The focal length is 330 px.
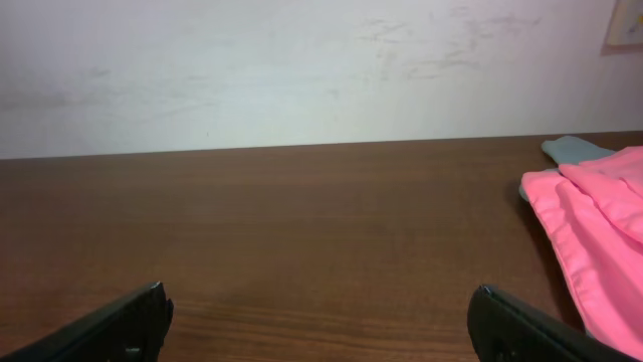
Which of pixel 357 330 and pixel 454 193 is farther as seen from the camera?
pixel 454 193

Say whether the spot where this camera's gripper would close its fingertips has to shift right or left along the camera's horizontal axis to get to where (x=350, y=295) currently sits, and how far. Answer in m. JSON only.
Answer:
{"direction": "right", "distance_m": 0.030}

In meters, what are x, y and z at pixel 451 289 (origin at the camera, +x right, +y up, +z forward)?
(0.124, -0.102, 0.304)

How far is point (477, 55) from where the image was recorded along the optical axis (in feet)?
1.713

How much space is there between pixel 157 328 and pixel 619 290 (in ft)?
1.051

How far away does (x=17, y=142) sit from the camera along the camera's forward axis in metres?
0.739

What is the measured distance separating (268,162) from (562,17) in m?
0.512

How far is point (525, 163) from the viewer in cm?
49.0

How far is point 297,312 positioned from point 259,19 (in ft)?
1.525

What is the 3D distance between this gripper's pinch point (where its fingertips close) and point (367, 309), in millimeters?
221

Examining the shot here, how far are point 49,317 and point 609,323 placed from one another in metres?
0.494

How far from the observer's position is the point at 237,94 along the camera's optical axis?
0.612m

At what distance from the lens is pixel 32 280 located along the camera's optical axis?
15.00 inches

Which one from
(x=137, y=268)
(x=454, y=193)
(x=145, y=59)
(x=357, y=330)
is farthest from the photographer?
(x=145, y=59)

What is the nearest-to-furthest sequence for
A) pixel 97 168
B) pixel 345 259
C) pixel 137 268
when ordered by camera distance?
pixel 345 259
pixel 137 268
pixel 97 168

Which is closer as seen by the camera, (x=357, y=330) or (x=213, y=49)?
(x=357, y=330)

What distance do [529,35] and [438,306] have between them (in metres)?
0.450

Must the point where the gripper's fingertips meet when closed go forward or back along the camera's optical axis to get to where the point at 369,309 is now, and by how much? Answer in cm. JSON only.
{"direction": "forward", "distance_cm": 20.0}

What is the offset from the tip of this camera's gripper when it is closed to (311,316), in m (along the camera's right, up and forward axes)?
(-0.006, -0.089, 0.201)

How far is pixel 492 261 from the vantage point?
0.327 m

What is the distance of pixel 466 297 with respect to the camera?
29.4 centimetres

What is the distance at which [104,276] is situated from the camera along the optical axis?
37.5cm

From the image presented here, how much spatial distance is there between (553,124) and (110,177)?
0.812m

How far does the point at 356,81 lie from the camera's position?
571 millimetres

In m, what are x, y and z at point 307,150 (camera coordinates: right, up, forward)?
(-0.020, 0.057, 0.622)

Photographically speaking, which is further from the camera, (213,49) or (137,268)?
(213,49)

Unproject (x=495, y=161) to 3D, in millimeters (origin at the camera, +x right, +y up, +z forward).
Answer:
(277, 29, 507)
